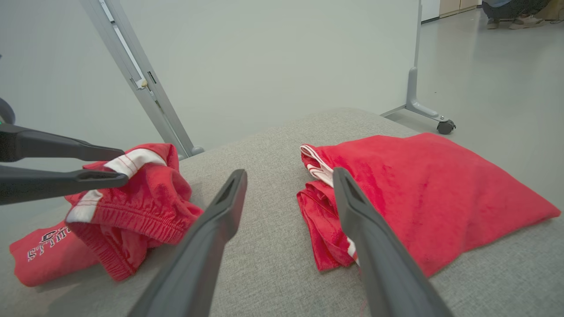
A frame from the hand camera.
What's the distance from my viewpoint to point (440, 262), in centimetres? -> Around 15.4 centimetres.
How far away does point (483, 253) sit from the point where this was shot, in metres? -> About 0.159 metres from the camera.
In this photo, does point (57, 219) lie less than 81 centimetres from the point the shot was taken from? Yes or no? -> yes
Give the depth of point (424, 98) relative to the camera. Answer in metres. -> It's roughly 1.152 metres from the lens.
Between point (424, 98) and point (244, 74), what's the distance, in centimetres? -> Just about 102.2 centimetres.
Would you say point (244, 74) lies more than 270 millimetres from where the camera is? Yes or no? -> yes
